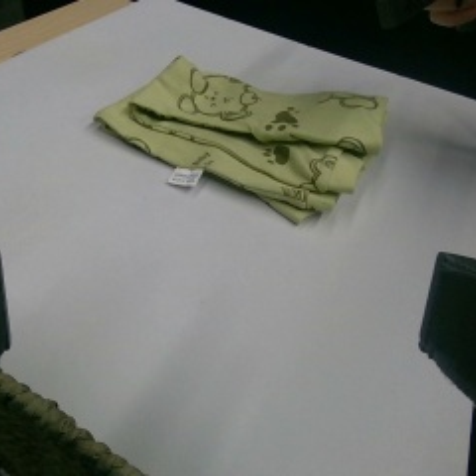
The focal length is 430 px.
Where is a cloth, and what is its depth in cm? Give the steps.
Position in the image: (288, 145)
Opposite edges: (98, 112), (365, 165)
Size in pixels = √((365 − 98)² + (165 − 112)²) = 272 px
Physical size ≈ 23.8 cm
Distance = focal length × physical size / size in pixels = 430 × 23.8 / 272 = 37.6 cm
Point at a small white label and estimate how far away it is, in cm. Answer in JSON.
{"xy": [187, 175], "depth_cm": 36.3}
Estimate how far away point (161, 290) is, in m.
0.289
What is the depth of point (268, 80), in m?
0.505
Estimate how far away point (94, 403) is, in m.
0.234
